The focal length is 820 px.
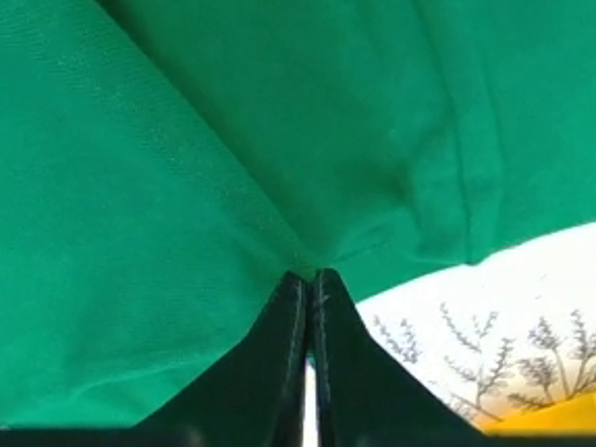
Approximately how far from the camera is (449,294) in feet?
0.758

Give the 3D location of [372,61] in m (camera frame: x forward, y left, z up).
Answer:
(0.176, -0.016, 0.035)

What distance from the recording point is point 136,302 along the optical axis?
0.655 feet

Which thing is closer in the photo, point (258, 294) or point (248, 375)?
point (248, 375)

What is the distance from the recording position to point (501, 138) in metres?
0.187

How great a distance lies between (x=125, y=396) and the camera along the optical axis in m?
0.221

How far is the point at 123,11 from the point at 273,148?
0.148 feet

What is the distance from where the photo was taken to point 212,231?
0.183 meters

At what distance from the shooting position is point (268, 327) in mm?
110

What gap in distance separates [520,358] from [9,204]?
15.4 cm

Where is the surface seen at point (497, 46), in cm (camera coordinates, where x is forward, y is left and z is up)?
(17.4, -4.3, 3.8)

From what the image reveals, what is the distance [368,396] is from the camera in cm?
8.6

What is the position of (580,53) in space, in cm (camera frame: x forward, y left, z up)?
(17.6, -6.2, 3.8)

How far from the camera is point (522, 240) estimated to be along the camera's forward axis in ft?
0.694

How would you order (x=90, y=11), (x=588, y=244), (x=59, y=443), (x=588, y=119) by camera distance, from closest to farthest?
(x=59, y=443) < (x=90, y=11) < (x=588, y=119) < (x=588, y=244)

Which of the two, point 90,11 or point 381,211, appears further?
point 381,211

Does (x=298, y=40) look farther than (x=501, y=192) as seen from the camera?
No

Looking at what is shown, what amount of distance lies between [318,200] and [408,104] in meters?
0.031

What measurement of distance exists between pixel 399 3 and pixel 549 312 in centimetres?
11.3

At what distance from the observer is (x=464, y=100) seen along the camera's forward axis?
178 millimetres

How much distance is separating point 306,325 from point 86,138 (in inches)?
3.14

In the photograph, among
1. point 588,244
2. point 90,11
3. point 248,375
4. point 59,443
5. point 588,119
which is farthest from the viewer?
point 588,244

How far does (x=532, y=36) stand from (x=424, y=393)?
112mm
